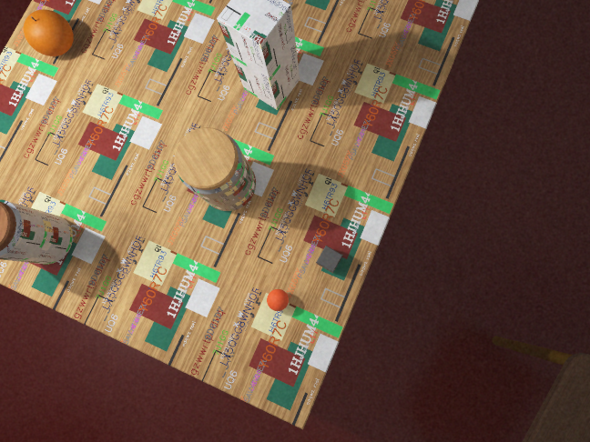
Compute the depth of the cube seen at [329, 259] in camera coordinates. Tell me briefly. Roughly 638 millimetres.
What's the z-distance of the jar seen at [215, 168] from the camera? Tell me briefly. Around 552 millimetres.
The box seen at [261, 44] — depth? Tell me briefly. Depth: 527 millimetres.
